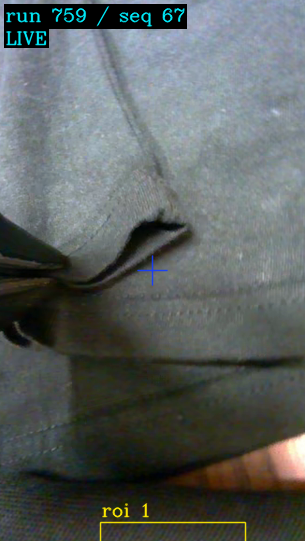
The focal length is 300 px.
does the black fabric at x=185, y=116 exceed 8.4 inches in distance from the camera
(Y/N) N
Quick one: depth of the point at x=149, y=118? 4.6 inches
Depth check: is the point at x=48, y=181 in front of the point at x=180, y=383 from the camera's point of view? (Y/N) N
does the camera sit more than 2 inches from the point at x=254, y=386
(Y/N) Y
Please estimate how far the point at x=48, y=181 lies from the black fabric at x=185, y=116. 2.3 inches
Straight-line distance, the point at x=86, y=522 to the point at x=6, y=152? 5.1 inches
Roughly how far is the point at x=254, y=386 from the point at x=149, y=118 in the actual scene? 4.0 inches
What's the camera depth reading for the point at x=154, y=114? 4.6 inches
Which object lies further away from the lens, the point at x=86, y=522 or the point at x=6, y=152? the point at x=6, y=152
